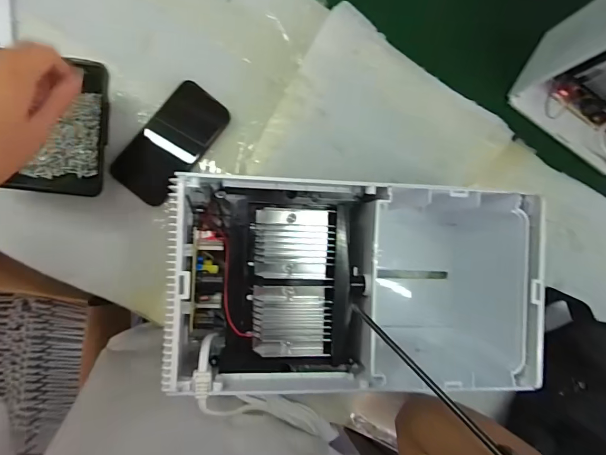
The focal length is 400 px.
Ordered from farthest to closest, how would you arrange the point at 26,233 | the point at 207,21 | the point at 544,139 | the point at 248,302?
the point at 544,139, the point at 207,21, the point at 26,233, the point at 248,302

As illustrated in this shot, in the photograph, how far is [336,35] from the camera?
496 mm

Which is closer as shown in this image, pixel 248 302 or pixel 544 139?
pixel 248 302

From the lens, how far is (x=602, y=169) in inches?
24.09

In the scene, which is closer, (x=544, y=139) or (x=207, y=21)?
(x=207, y=21)

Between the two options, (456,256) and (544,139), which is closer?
(456,256)

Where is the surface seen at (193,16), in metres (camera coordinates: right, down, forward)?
(-0.140, -0.270, 0.505)

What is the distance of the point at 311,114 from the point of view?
0.512 m

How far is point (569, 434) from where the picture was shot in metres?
0.525

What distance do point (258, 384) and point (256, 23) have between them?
43.5 cm

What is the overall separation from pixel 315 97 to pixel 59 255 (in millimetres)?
367

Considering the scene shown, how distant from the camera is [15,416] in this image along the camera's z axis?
95.1 cm

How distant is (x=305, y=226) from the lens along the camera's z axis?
396 millimetres

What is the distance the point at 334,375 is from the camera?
0.404 m

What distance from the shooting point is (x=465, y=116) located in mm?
527

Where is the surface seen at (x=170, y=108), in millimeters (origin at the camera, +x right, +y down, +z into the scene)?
(-160, -143, 477)

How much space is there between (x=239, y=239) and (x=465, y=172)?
33.2 cm

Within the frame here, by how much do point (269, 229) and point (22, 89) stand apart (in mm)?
236

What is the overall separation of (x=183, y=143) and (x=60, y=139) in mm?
139

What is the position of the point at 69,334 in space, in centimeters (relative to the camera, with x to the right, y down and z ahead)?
(-58.1, 26.6, 98.3)

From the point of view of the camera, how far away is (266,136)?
503 mm

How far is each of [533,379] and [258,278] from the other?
0.947ft

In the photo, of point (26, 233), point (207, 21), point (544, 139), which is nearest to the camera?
point (26, 233)
